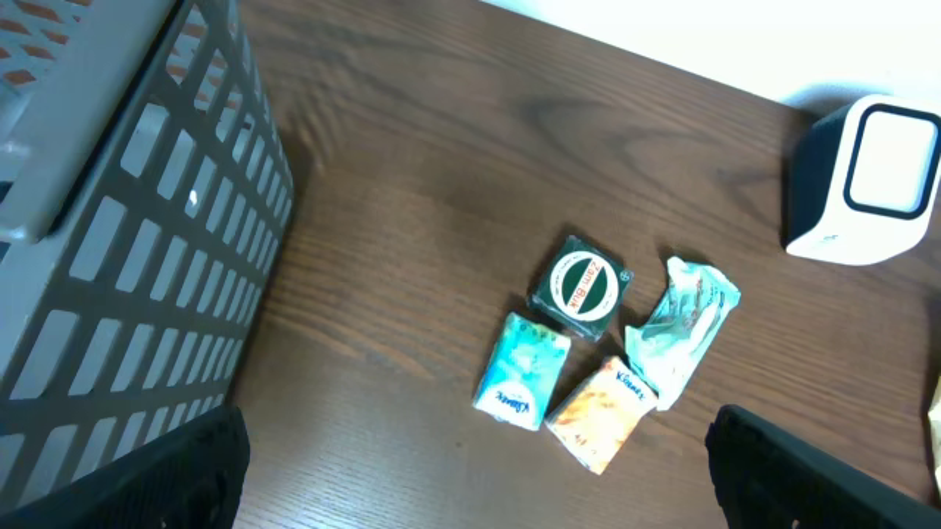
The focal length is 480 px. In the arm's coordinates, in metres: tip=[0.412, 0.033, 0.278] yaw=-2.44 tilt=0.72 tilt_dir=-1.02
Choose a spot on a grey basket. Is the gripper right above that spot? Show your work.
Grey basket: pixel (149, 182)
Spot straight below the gripper: (425, 401)
Gap right in the image ≈ -0.104 m
Gap up in the image ≈ 0.076 m
Image right, in the arm's axes = (cos(yaw), sin(yaw)) = (cos(-2.44), sin(-2.44)) = (-0.764, -0.645)
Image up, in the arm's axes = (-sin(yaw), cos(yaw)) = (0.645, -0.764)
Move = gap right × image right + gap up × image up = -0.104 × (-0.764, -0.645) + 0.076 × (0.645, -0.764) = (0.128, 0.009) m
Goal = tip + move = (0.412, 0.033) + (0.128, 0.009) = (0.540, 0.042) m
Length of the move = √(0.128² + 0.009²) = 0.128 m
Lined up (within 0.02 m)? 0.128 ≥ 0.02, so no
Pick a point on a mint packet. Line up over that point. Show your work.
Mint packet: pixel (531, 350)
Spot straight below the gripper: (425, 401)
Gap right in the image ≈ 0.076 m
Gap up in the image ≈ 0.038 m
Image right, in the arm's axes = (cos(yaw), sin(yaw)) = (cos(-2.44), sin(-2.44)) = (-0.764, -0.645)
Image up, in the arm's axes = (-sin(yaw), cos(yaw)) = (0.645, -0.764)
Move = gap right × image right + gap up × image up = 0.076 × (-0.764, -0.645) + 0.038 × (0.645, -0.764) = (-0.034, -0.078) m
Goal = tip + move = (0.412, 0.033) + (-0.034, -0.078) = (0.378, -0.045) m
Length of the move = √((-0.034)² + (-0.078)²) = 0.085 m
Lined up to begin with (within 0.02 m)? 0.085 ≥ 0.02, so no
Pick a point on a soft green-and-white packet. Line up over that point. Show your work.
Soft green-and-white packet: pixel (665, 346)
Spot straight below the gripper: (425, 401)
Gap right in the image ≈ 0.179 m
Gap up in the image ≈ 0.041 m
Image right, in the arm's axes = (cos(yaw), sin(yaw)) = (cos(-2.44), sin(-2.44)) = (-0.764, -0.645)
Image up, in the arm's axes = (-sin(yaw), cos(yaw)) = (0.645, -0.764)
Move = gap right × image right + gap up × image up = 0.179 × (-0.764, -0.645) + 0.041 × (0.645, -0.764) = (-0.110, -0.147) m
Goal = tip + move = (0.412, 0.033) + (-0.110, -0.147) = (0.302, -0.114) m
Length of the move = √((-0.110)² + (-0.147)²) = 0.184 m
Lined up to begin with (within 0.02 m)? 0.184 ≥ 0.02, so no
